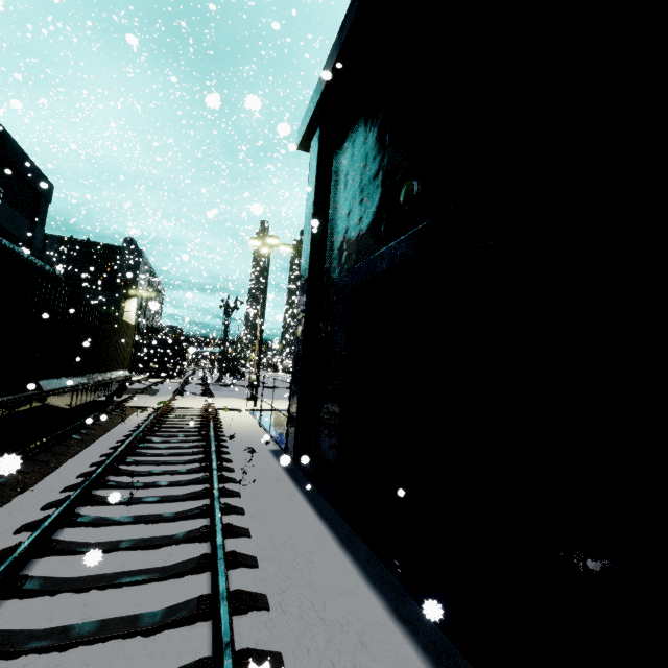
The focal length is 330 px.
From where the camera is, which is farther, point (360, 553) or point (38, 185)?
point (38, 185)

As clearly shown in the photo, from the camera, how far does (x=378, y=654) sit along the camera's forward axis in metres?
3.09

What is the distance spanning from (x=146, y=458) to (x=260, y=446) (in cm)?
342

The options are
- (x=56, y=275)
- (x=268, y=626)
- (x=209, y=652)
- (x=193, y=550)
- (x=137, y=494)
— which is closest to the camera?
(x=209, y=652)

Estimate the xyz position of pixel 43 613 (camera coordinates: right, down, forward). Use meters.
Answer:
(-2.75, 2.64, 3.16)

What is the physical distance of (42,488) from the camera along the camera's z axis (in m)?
6.20

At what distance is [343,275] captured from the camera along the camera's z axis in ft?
27.7

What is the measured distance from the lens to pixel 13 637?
2791 millimetres

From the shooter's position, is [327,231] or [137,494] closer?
[137,494]

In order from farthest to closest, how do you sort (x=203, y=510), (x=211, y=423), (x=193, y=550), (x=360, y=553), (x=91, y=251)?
1. (x=91, y=251)
2. (x=211, y=423)
3. (x=203, y=510)
4. (x=360, y=553)
5. (x=193, y=550)

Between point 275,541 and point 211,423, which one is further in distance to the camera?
point 211,423

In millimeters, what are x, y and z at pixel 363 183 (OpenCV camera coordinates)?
(700, -3551, 7863)

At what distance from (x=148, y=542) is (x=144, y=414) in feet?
38.5

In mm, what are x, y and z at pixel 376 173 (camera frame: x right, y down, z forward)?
(920, -3487, 7270)

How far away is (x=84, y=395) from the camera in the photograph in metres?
11.1

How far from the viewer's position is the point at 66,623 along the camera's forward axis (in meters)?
3.08

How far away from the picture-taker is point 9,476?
6566 millimetres

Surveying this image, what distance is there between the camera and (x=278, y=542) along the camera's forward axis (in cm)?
487

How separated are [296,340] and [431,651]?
778 centimetres

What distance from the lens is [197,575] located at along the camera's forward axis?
3.86m

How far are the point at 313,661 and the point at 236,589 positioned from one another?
0.99 meters

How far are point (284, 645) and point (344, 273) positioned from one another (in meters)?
6.93

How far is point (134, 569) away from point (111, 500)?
0.94 metres
